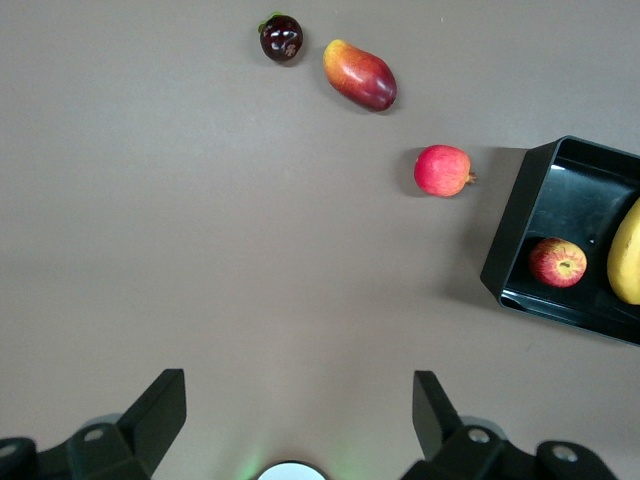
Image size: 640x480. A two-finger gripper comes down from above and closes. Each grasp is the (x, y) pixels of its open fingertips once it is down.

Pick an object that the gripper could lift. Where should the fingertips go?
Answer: [[537, 287], [566, 234]]

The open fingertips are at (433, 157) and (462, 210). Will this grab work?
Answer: No

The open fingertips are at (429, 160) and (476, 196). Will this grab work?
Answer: No

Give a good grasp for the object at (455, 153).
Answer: [[440, 201], [443, 139]]

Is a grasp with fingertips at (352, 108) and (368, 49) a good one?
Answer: Yes

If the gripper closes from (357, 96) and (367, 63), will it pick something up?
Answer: No

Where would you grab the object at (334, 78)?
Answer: [[343, 105], [374, 50]]

